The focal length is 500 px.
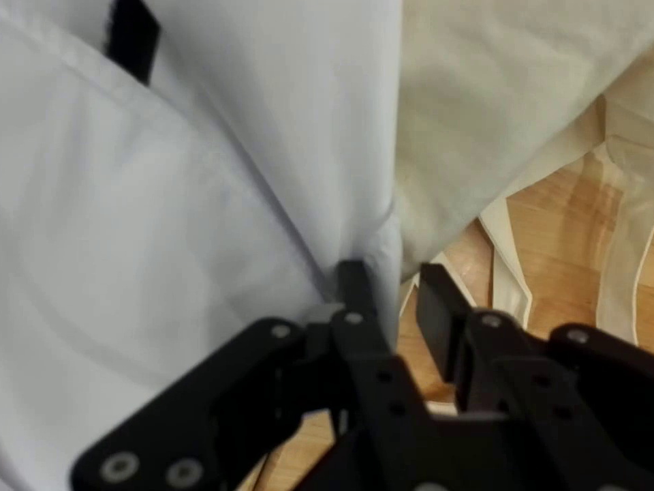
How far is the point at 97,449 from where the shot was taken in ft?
0.265

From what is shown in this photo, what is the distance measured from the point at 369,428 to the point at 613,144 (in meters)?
0.249

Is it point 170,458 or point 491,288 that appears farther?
point 491,288

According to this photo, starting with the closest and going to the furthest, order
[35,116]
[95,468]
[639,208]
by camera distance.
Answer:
[95,468], [35,116], [639,208]

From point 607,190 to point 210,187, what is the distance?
0.241m

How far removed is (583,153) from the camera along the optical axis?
27.9cm

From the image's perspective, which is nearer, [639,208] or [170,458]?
[170,458]

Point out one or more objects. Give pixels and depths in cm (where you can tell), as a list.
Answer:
- white cloth [75, 259]: 19.7 cm
- cream tote bag [485, 102]

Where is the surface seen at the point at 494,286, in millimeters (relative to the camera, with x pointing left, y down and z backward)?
(-104, 26, -315)

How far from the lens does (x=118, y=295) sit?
0.670 feet

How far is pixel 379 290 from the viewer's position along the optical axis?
0.160 metres

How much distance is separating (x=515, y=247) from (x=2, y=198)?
0.271 metres

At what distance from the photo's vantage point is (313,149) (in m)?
0.157

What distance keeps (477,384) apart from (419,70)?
4.51 inches

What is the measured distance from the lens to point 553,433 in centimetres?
8.2

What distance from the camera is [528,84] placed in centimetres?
17.9

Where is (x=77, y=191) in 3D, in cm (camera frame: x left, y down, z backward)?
(9.5, -2.1, -18.7)

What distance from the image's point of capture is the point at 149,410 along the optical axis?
0.090 m
